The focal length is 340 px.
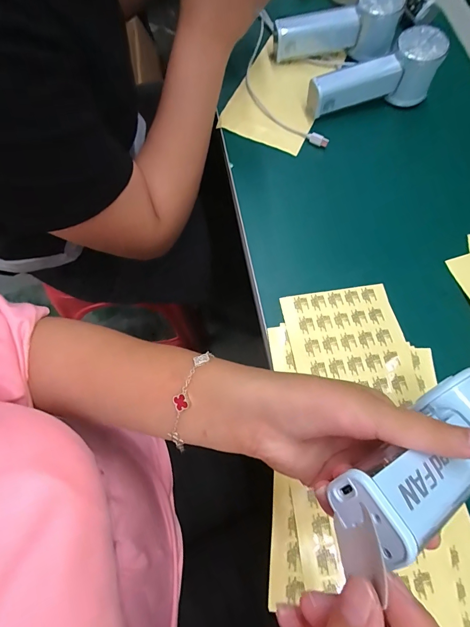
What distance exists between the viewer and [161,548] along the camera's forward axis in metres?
0.319

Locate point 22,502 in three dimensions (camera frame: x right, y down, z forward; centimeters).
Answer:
(-10.2, 9.1, 16.3)

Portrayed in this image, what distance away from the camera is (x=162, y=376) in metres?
0.210

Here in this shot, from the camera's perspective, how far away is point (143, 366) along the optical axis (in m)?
0.221

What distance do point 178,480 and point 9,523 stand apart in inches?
10.23

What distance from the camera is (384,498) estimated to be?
14.6 cm

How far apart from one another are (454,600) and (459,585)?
0.011 metres

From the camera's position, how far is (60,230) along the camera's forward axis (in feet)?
1.042

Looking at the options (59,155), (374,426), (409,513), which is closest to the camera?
(409,513)

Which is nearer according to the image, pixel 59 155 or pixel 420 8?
pixel 59 155

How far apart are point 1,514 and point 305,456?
15.4 centimetres

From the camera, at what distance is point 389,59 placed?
37.6 centimetres

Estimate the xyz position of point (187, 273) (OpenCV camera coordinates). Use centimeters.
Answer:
(-7.7, -6.6, 55.3)

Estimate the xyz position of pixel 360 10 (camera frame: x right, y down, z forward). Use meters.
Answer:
(0.148, -0.357, 0.399)

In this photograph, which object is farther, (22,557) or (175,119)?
(175,119)

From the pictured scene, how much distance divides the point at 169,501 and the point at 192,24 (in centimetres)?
47.9

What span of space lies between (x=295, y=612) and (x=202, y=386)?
0.111m

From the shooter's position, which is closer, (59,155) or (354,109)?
(59,155)

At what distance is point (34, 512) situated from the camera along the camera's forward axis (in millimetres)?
165

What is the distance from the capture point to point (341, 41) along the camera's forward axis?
425mm

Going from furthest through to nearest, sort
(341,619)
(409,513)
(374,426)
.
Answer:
1. (374,426)
2. (409,513)
3. (341,619)

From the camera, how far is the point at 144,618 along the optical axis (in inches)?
10.83

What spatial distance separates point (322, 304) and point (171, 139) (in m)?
0.234
